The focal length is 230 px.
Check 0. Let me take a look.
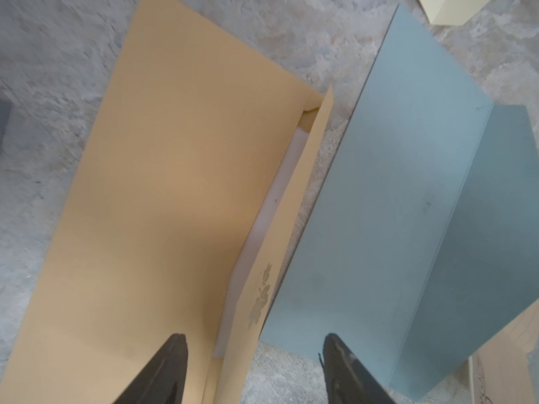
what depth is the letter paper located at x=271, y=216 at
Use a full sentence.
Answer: The camera's distance to the letter paper located at x=271, y=216 comes out to 13.3 centimetres.
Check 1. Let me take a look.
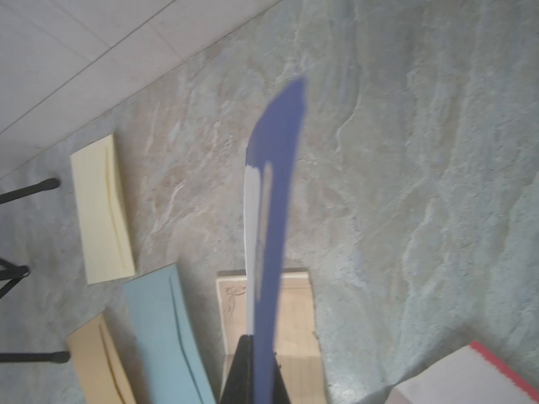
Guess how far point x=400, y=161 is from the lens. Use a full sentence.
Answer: The camera depth at point x=400, y=161 is 25.2 centimetres.
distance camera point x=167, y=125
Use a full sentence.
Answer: Point x=167, y=125 has a depth from the camera of 34.1 centimetres.
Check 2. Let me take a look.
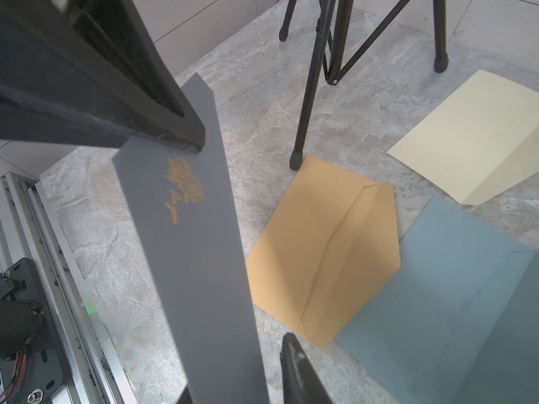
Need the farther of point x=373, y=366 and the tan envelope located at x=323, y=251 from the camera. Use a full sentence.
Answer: Comparing point x=373, y=366 with the tan envelope located at x=323, y=251, the object at greater depth is the tan envelope located at x=323, y=251.
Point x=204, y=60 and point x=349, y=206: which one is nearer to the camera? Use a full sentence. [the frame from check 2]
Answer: Looking at point x=204, y=60 and point x=349, y=206, the camera sits closer to point x=349, y=206.
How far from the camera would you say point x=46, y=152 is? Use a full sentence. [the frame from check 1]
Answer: From where the picture was taken, point x=46, y=152 is about 41.3 centimetres away.
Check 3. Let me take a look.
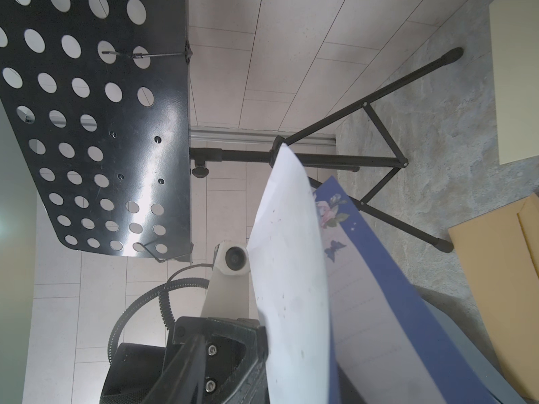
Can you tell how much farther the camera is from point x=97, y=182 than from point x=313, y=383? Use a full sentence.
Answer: Subtracting the depth of point x=313, y=383 from that of point x=97, y=182 gives 28.4 centimetres.
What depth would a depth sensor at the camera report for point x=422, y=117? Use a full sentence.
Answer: In this image, the depth of point x=422, y=117 is roughly 47.1 centimetres.
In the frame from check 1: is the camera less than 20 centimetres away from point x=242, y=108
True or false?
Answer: false
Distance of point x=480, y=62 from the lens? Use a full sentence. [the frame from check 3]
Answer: Looking through the camera, point x=480, y=62 is about 37.7 centimetres away.
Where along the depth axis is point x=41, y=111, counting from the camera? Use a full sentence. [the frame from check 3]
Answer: The estimated depth of point x=41, y=111 from the camera is 30.9 centimetres.
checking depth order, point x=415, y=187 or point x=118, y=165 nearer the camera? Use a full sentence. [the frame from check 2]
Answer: Depth-wise, of point x=415, y=187 and point x=118, y=165, the nearer is point x=118, y=165.
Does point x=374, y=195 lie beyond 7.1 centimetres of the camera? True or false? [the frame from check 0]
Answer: true
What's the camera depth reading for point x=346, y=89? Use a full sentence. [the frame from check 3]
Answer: The distance between the lens and point x=346, y=89 is 59.8 centimetres.
